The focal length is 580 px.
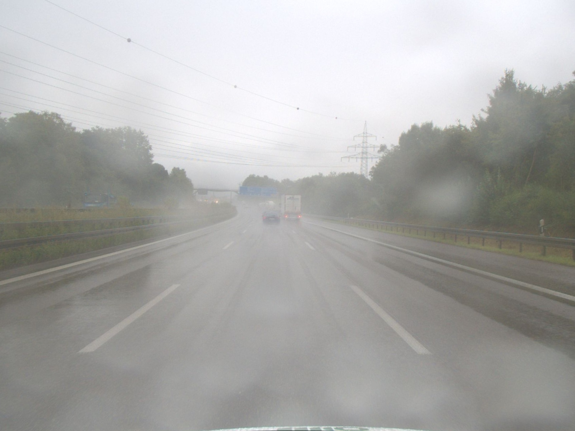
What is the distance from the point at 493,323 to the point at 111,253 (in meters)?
15.5

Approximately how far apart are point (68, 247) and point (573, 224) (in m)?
22.8

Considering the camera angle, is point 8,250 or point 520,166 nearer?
point 8,250

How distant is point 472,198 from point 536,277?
80.3 feet

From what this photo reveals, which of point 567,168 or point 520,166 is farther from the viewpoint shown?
point 520,166

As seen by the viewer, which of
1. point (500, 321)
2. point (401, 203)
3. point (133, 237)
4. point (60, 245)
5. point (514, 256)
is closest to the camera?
point (500, 321)

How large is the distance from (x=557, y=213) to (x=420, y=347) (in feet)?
87.0

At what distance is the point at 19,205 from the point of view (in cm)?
2049

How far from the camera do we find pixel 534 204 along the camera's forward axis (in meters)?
31.4

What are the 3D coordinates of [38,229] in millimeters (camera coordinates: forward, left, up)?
(17323, 7413, -391)

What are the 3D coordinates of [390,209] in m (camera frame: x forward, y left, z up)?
(65.58, -11.63, 0.70)

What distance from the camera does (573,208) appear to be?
91.9 ft

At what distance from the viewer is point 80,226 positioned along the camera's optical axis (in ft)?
69.4

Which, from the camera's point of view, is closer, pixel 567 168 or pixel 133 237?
pixel 133 237

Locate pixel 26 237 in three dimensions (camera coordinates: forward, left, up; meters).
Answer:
(16.23, 7.28, -0.60)

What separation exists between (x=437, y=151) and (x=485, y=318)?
4997 centimetres

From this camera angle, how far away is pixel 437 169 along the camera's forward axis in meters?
58.1

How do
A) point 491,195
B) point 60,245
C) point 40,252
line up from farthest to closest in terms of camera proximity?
point 491,195 → point 60,245 → point 40,252

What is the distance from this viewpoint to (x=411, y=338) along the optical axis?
23.4 ft

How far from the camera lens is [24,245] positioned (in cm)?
1577

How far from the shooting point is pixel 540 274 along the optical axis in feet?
67.5

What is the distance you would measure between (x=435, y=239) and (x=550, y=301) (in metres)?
12.0

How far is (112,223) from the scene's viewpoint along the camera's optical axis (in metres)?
25.7
